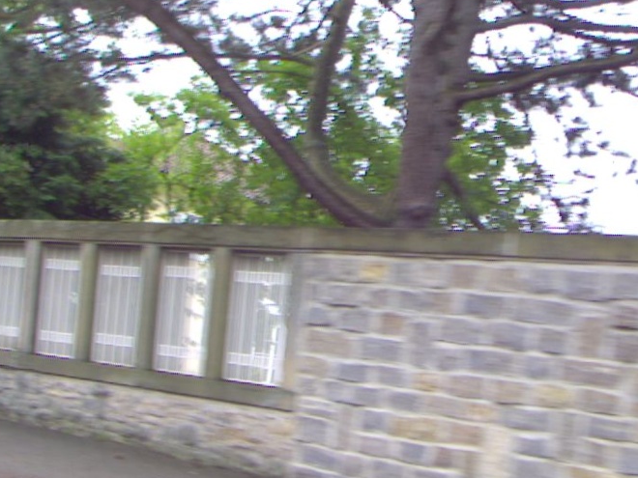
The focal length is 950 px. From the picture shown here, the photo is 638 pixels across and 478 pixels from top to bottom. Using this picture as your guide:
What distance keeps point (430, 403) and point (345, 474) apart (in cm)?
106

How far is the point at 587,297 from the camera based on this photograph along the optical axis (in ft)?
23.1

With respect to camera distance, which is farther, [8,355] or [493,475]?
[8,355]

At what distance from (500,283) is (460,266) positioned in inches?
15.3

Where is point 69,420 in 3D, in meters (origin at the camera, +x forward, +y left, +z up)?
(10.44, 2.66, -1.89)

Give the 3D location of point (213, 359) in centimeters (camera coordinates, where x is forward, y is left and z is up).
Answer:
(929, 101, -113)

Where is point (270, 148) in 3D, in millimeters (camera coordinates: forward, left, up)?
(10550, 491, 903)

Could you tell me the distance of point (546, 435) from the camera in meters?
7.08

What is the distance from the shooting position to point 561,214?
15101 mm

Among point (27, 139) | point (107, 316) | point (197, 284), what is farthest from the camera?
point (27, 139)

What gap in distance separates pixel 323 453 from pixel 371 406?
0.67 m

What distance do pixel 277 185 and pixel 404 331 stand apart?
748 centimetres

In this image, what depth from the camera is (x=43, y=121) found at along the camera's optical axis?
577 inches

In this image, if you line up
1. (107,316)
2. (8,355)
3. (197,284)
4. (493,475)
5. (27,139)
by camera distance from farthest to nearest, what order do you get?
(27,139) > (8,355) > (107,316) > (197,284) > (493,475)

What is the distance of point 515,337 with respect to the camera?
7.34 metres

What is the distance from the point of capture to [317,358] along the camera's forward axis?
8.52 m

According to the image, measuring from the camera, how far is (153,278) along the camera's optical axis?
32.6ft

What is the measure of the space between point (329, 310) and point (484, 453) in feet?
6.48

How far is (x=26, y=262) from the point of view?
11276 millimetres

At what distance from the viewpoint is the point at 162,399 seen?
381 inches

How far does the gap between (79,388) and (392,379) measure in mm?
3985

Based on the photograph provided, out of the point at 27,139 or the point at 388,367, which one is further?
the point at 27,139

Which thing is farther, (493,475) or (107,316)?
(107,316)
